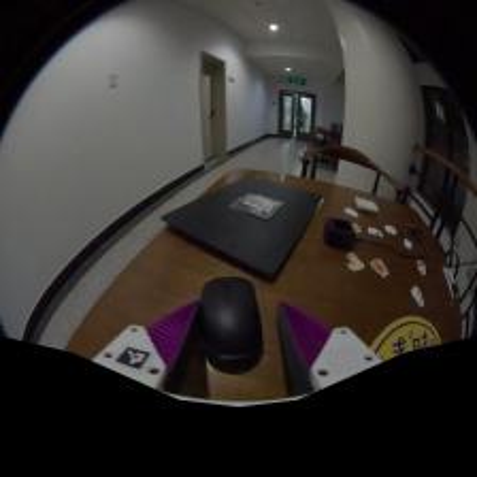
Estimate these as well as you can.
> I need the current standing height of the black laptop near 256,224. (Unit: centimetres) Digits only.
1.9
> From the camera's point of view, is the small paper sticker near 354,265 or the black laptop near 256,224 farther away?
black laptop
